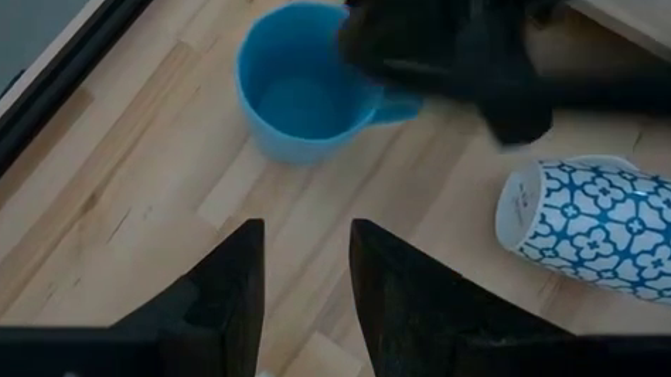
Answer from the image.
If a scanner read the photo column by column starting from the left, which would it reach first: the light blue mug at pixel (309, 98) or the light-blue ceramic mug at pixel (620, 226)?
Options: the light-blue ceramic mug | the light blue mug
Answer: the light blue mug
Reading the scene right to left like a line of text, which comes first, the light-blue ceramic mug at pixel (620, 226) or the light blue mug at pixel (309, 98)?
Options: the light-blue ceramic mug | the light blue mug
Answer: the light-blue ceramic mug
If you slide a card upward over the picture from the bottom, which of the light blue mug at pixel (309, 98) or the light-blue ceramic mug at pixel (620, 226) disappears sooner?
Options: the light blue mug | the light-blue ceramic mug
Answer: the light-blue ceramic mug
